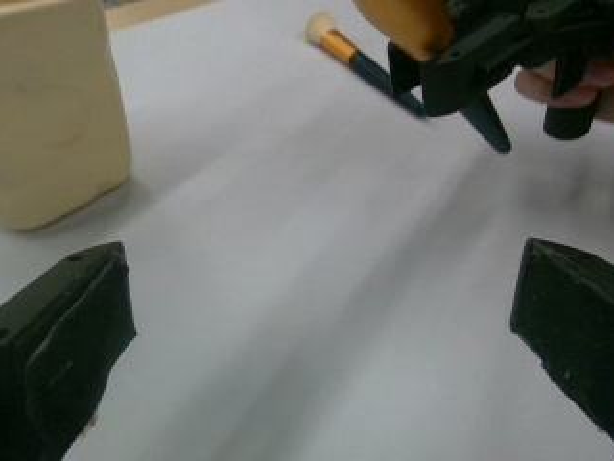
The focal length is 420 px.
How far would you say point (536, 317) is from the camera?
0.09 metres

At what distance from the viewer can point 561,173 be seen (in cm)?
31.9

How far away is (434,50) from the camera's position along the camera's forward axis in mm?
148

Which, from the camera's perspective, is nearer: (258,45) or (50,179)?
(50,179)

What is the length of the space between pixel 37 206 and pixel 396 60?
18.3 centimetres

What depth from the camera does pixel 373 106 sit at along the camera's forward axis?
0.35m

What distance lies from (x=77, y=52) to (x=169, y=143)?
0.11 metres

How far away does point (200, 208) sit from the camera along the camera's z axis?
9.55 inches

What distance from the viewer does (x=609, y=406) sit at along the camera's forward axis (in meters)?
0.07

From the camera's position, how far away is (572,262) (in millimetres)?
79

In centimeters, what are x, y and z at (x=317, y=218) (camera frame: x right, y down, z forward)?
(0.6, -0.8, 25.0)

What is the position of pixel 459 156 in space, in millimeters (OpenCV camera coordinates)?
(112, -55, 316)

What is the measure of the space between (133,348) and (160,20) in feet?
1.20

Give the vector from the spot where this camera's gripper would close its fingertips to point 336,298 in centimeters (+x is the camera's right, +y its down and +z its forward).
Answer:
(1.2, 2.7, 9.9)

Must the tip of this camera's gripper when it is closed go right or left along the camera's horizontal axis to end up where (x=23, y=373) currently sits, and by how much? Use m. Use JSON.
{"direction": "left", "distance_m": 0.042}

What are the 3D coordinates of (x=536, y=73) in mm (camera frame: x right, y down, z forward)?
(118, -81, 223)

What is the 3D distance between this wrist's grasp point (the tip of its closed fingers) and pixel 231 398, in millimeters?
90

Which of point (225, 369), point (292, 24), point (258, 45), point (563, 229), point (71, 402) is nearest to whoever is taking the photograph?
point (71, 402)

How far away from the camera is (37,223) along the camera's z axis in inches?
8.18

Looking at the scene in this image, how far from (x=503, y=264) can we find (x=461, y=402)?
9.5cm

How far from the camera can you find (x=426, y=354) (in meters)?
0.20

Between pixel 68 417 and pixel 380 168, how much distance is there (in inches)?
10.06

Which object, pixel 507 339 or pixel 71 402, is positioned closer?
pixel 71 402

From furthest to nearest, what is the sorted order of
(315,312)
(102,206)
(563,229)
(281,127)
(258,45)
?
(258,45)
(281,127)
(563,229)
(102,206)
(315,312)

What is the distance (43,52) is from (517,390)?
25.1 cm

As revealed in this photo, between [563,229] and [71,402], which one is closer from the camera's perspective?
[71,402]

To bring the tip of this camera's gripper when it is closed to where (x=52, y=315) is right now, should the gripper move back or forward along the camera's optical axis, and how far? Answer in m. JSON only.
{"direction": "back", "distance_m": 0.051}
